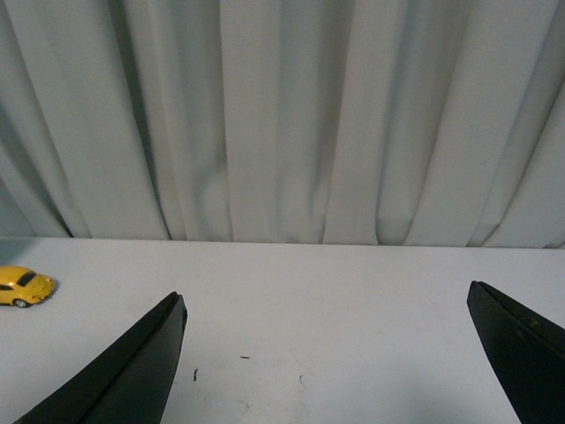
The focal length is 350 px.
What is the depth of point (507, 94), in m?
0.388
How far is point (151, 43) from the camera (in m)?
0.410
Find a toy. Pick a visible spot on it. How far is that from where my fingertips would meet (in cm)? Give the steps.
Where the fingertips would meet: at (310, 295), depth ~ 10.0 cm
Toy: at (24, 287), depth ~ 43.7 cm
Forward = object depth - fingertip depth = 43.7 - 10.0 = 33.7 cm
Right of the fingertips ~ -33.2 cm
Down from the fingertips ~ 6.7 cm
Straight-line distance = sqrt(forward**2 + right**2 + down**2) = sqrt(33.7**2 + (-33.2)**2 + 6.7**2) = 47.8 cm
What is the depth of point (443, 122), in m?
0.422
